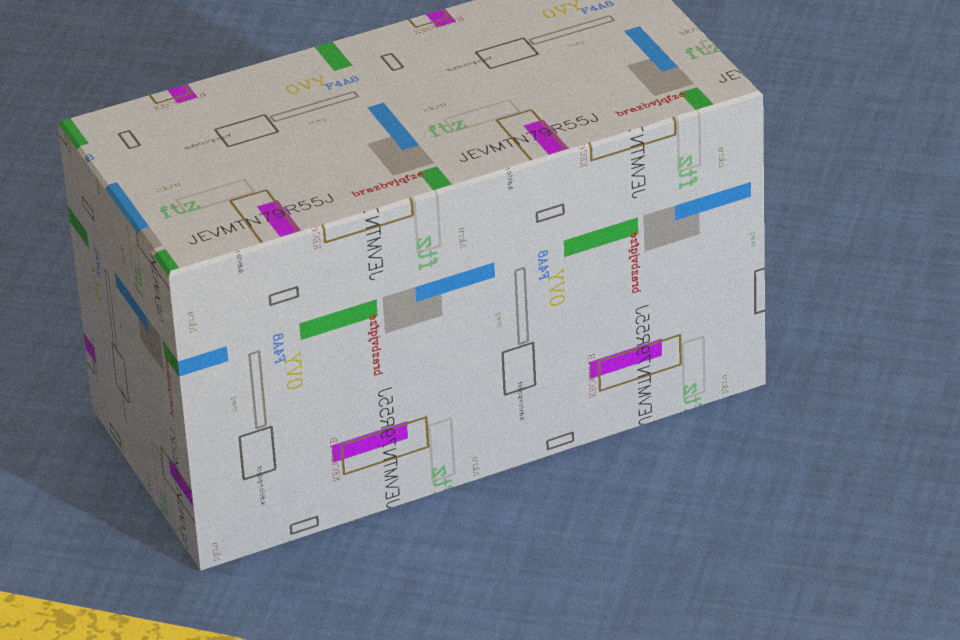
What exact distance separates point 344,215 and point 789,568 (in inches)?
4.71

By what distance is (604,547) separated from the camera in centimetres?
92.8

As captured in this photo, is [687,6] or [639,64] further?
[687,6]

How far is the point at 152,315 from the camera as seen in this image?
90.2 cm

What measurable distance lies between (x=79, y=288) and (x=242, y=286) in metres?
0.072

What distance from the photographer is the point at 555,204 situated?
3.002 feet

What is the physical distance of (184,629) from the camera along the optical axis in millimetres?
853

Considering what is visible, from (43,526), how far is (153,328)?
0.205 feet

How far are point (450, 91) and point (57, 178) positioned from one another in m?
0.151

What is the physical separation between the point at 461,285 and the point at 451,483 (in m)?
0.051

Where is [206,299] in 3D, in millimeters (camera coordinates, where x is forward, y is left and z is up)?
(888, 55, 4)

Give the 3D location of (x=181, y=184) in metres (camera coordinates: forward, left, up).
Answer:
(0.906, 0.061, 0.028)

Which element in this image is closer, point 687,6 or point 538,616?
point 538,616

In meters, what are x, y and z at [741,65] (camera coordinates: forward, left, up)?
(1.072, -0.063, 0.062)

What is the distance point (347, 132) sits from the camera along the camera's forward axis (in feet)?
3.012

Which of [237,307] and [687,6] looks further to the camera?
[687,6]

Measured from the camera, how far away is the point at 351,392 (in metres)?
0.918

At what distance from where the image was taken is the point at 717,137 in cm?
92.4

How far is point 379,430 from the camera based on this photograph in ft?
3.042

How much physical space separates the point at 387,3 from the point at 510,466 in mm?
190

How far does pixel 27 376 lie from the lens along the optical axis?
0.985m
